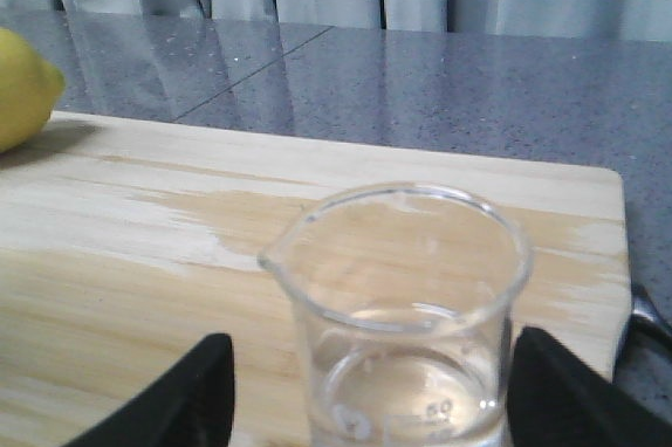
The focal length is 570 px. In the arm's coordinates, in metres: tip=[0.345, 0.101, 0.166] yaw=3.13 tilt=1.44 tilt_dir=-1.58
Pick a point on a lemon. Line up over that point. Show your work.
Lemon: pixel (32, 83)
Going straight down, the gripper lands at: (387, 430)
Error right in the image ≈ -0.168 m
Error up in the image ≈ 0.199 m
Image right, in the arm's axes = (cos(yaw), sin(yaw)) = (cos(3.13), sin(3.13)) = (-1.000, 0.012)
Image up, in the arm's axes = (-sin(yaw), cos(yaw)) = (-0.012, -1.000)
Move = error right · image right + error up · image up = -0.168 · (-1.000, 0.012) + 0.199 · (-0.012, -1.000) = (0.166, -0.201) m
Target = tip + move = (0.345, 0.101) + (0.166, -0.201) = (0.511, -0.100) m
Distance to move = √(0.166² + (-0.201)²) = 0.261 m
Already lined up (within 0.02 m)? 0.261 ≥ 0.02, so no
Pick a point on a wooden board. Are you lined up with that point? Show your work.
Wooden board: pixel (136, 224)
Going straight down, the gripper lands at: (387, 430)
Error right in the image ≈ -0.099 m
Error up in the image ≈ 0.120 m
Image right, in the arm's axes = (cos(yaw), sin(yaw)) = (cos(3.13), sin(3.13)) = (-1.000, 0.012)
Image up, in the arm's axes = (-sin(yaw), cos(yaw)) = (-0.012, -1.000)
Move = error right · image right + error up · image up = -0.099 · (-1.000, 0.012) + 0.120 · (-0.012, -1.000) = (0.098, -0.121) m
Target = tip + move = (0.345, 0.101) + (0.098, -0.121) = (0.443, -0.020) m
Distance to move = √(0.098² + (-0.121)²) = 0.156 m
Lined up (within 0.02 m)? 0.156 ≥ 0.02, so no
